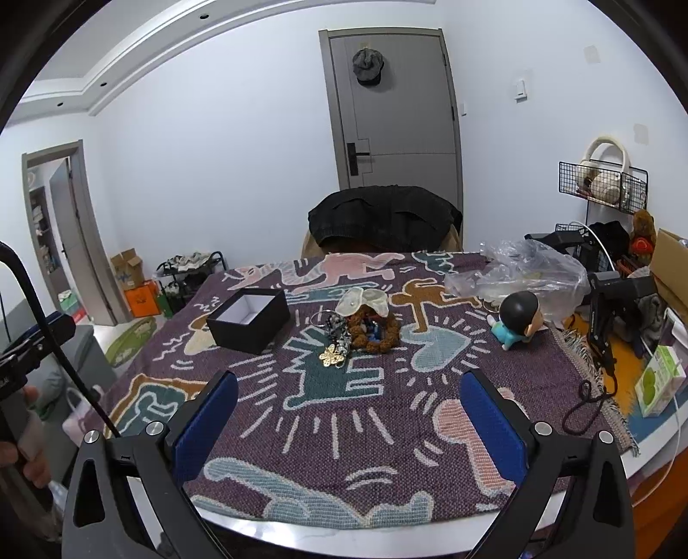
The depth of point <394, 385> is 32 centimetres.
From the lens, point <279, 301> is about 46 centimetres away.
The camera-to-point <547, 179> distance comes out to 74 centimetres.
